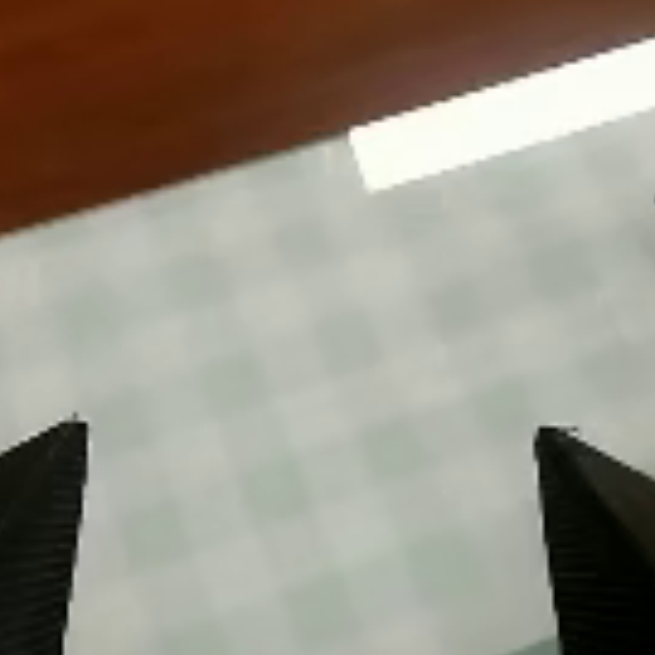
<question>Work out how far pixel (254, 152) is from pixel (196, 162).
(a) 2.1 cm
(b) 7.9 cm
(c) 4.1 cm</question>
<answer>(c) 4.1 cm</answer>
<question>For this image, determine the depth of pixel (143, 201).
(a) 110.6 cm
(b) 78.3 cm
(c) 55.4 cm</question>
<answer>(b) 78.3 cm</answer>
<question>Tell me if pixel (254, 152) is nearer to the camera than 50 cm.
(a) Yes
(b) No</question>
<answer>(b) No</answer>
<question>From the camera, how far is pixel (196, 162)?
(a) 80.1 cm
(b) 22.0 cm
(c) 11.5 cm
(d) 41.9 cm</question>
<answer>(a) 80.1 cm</answer>
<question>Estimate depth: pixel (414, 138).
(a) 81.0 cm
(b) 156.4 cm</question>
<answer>(a) 81.0 cm</answer>
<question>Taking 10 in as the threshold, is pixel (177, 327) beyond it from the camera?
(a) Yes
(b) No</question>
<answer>(a) Yes</answer>
